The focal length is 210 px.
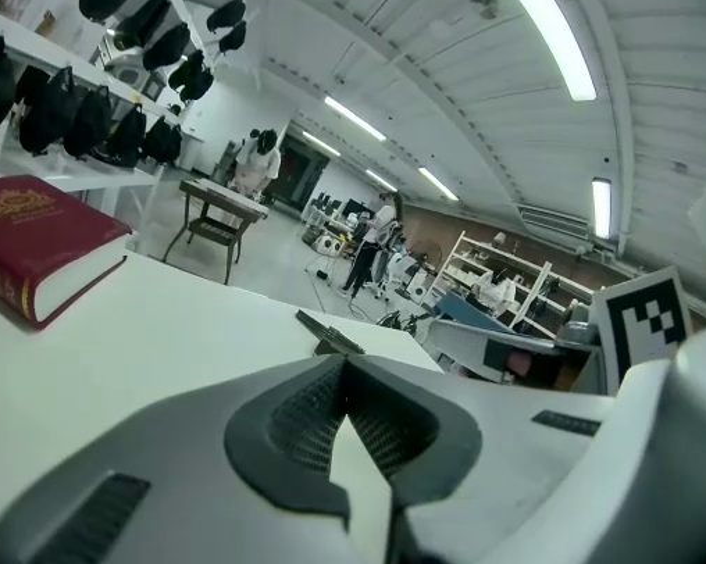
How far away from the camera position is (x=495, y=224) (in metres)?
3.91

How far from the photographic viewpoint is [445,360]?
2.52 m

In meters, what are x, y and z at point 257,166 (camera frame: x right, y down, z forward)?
(-1.056, -1.268, 1.967)

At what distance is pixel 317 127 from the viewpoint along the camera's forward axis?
3.74 meters

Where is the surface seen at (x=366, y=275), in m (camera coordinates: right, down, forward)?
(0.180, -0.083, 2.859)

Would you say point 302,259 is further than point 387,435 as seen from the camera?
Yes

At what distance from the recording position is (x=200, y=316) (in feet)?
0.70

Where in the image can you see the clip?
(331, 336)

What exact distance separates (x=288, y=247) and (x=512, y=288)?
3.39 meters

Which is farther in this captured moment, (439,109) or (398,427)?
(439,109)

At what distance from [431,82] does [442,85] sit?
0.14 m

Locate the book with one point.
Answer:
(28, 246)

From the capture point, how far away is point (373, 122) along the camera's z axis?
340.9cm

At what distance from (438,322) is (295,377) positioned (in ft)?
0.43

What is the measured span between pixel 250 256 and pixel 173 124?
1690mm

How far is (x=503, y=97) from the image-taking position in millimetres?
1421

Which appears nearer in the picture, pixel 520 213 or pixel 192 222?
pixel 192 222

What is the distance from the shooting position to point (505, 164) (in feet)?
8.31

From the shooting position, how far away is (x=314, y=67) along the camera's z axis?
2256 millimetres
